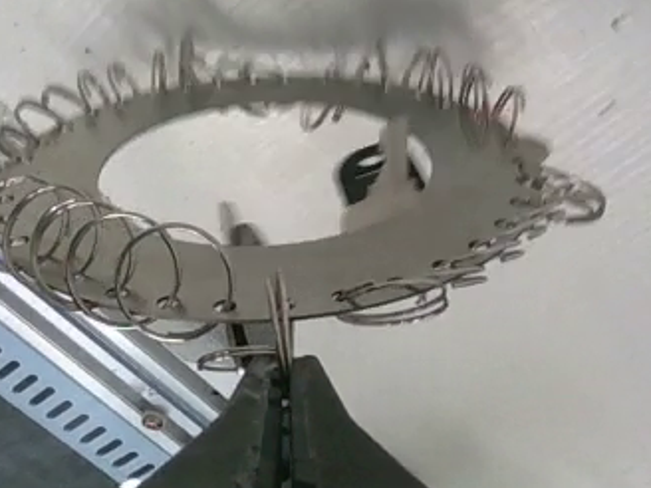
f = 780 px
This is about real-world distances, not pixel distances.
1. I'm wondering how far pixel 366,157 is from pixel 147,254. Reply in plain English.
Somewhere around 146 millimeters.
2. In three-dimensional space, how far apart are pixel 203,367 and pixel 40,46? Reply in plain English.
Straight line: 153 millimeters.
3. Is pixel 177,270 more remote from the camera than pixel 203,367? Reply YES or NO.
NO.
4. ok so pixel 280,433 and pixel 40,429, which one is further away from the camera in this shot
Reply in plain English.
Pixel 40,429 is the farther one.
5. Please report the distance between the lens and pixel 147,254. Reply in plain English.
Roughly 156 millimeters.
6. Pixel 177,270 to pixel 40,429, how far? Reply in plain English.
272 millimeters or so.
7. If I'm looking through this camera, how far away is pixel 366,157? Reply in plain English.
It's 289 millimeters away.
